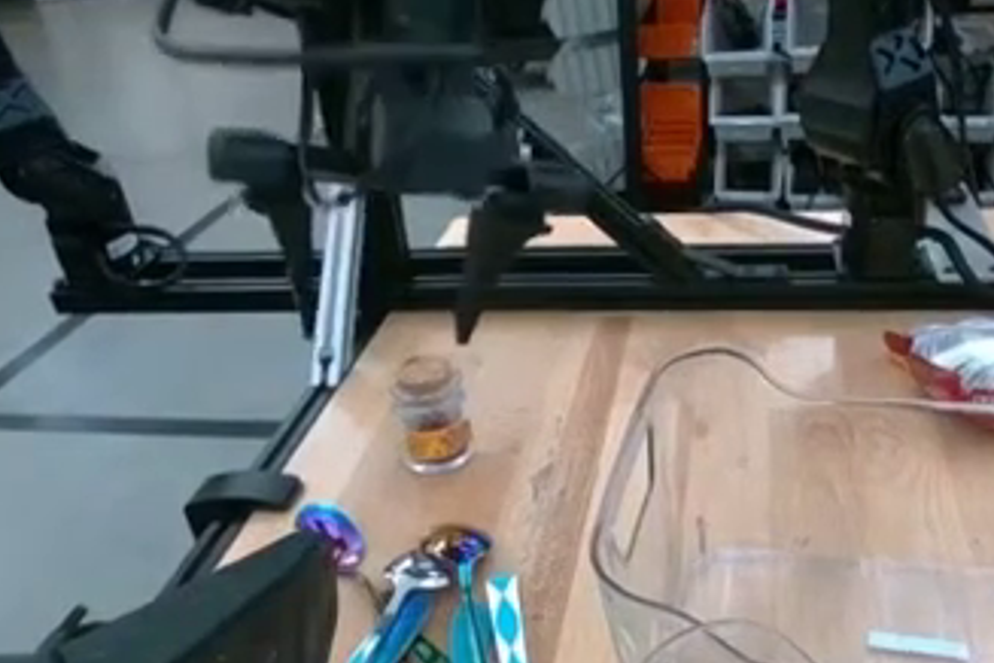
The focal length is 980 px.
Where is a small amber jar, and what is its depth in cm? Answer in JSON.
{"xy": [430, 396], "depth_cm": 53.9}
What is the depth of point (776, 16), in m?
2.170
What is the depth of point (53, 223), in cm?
73.4
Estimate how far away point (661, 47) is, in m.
2.531
